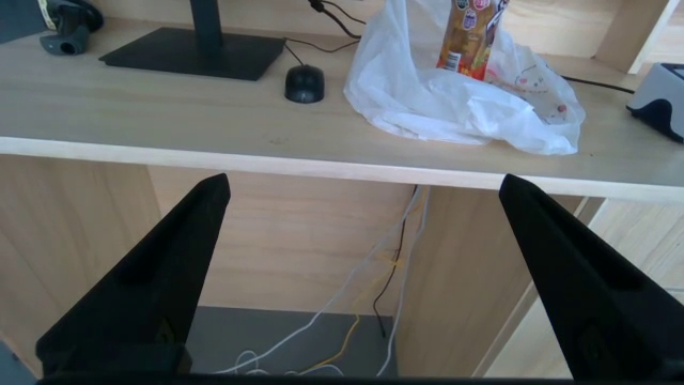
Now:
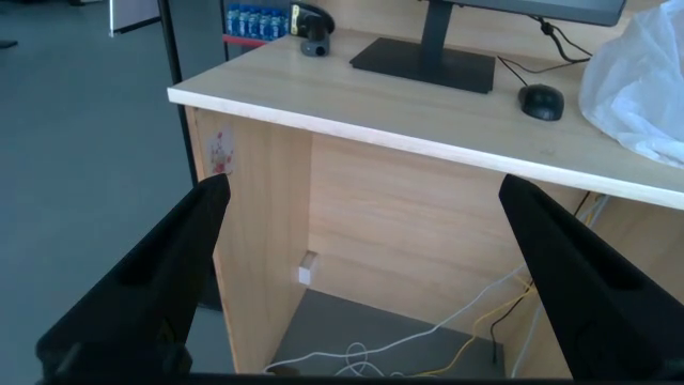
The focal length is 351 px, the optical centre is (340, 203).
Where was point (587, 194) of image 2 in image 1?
hidden
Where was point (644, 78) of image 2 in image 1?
[385, 51]
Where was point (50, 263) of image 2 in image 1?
out of view
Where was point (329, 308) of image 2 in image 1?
[215, 320]
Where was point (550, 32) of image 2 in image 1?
[323, 9]
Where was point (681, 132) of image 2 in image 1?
[411, 102]
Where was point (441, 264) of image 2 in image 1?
[314, 254]
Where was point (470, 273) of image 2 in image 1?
[343, 257]
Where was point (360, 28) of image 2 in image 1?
[152, 18]
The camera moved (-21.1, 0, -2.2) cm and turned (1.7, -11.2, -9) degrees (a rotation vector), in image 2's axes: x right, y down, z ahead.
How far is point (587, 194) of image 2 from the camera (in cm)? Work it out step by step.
Match in image 1: hidden, so can't triangulate
Depth by eye ≈ 80.9 cm
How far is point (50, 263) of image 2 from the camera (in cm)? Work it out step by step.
Match in image 1: out of view, so can't triangulate
Depth by eye ≈ 138.7 cm
